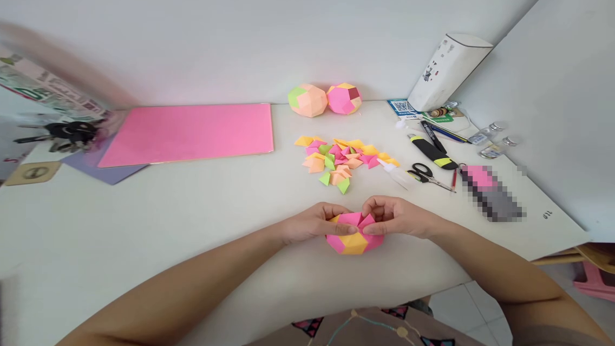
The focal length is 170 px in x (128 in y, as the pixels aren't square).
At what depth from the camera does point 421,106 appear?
1.398ft

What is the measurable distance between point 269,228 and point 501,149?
1.809ft

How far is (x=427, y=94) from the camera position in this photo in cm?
39.1

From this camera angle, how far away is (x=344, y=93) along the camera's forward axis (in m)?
0.39

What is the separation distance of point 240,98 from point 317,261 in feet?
1.71

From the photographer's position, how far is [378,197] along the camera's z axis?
25.1 cm

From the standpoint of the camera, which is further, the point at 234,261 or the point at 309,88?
the point at 309,88

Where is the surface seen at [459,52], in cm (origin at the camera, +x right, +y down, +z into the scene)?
(30.5, -33.0, 27.6)

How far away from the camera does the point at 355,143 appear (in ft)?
1.28

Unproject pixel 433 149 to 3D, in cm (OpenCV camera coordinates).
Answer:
(30.9, -7.8, 36.4)

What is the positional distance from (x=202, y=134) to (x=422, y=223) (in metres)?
0.52

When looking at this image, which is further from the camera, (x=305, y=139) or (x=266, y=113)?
(x=266, y=113)

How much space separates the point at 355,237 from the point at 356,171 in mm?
180

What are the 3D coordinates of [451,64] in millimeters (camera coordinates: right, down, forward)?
(310, -316, 301)

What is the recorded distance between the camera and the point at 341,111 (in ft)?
1.40

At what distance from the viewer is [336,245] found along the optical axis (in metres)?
0.26

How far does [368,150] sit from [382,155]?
36 mm

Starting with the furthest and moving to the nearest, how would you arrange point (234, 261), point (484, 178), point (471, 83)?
point (471, 83)
point (484, 178)
point (234, 261)

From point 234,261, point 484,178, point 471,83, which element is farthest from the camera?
point 471,83

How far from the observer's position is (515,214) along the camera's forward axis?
248mm

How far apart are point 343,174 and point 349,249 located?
0.17m

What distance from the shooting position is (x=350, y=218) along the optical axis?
24.8 cm

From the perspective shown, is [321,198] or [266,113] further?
[266,113]
